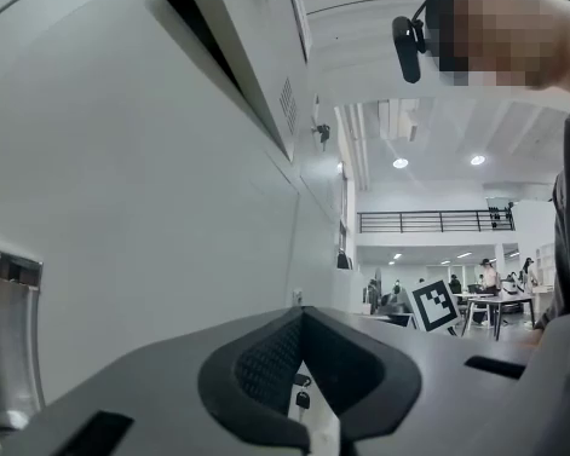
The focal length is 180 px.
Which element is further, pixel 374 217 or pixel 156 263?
pixel 374 217

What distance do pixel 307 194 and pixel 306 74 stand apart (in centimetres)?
27.6

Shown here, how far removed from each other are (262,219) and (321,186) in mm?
261

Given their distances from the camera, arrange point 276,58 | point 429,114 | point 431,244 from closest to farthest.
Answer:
point 276,58 → point 429,114 → point 431,244

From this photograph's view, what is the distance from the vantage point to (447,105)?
265.3 centimetres

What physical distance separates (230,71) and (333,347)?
232 millimetres

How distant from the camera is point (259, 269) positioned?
0.196 metres

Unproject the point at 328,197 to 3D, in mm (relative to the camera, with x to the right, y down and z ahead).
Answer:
(117, -82, 481)

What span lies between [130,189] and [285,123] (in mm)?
212

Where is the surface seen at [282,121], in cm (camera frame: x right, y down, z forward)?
(-0.5, -14.1, 22.1)

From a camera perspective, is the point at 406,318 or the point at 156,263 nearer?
the point at 156,263

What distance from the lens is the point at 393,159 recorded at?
4612 millimetres

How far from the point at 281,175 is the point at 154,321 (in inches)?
8.16

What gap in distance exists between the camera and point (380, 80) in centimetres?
107.6

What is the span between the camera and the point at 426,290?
0.194 metres

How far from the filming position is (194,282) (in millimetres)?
122

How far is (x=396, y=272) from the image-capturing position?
5.559 meters

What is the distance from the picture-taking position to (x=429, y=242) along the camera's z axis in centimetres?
486.5

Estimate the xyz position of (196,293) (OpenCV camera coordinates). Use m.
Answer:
(-0.064, 0.047, 0.124)

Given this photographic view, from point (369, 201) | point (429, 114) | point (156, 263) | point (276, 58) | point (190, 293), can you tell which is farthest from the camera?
point (369, 201)

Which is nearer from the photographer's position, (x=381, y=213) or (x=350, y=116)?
(x=350, y=116)

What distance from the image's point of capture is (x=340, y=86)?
122.9 centimetres

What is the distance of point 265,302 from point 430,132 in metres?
5.401
